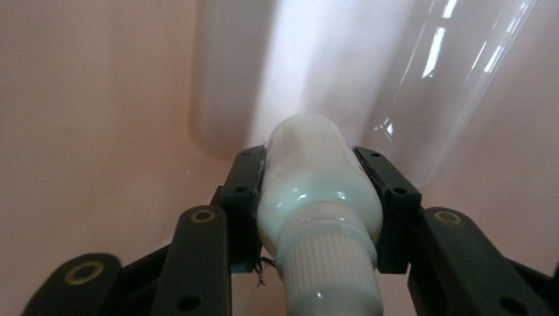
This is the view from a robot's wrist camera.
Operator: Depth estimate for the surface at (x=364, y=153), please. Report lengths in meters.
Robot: approximately 0.097m
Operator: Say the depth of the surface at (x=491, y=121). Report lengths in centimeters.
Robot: approximately 14.4cm
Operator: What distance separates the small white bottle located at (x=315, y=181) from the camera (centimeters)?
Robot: approximately 7.0cm
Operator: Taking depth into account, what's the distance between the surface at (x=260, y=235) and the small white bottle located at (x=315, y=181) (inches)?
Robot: approximately 0.8in
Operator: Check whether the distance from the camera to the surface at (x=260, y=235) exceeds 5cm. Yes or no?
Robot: yes
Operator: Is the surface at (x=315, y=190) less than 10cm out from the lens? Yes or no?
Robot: yes
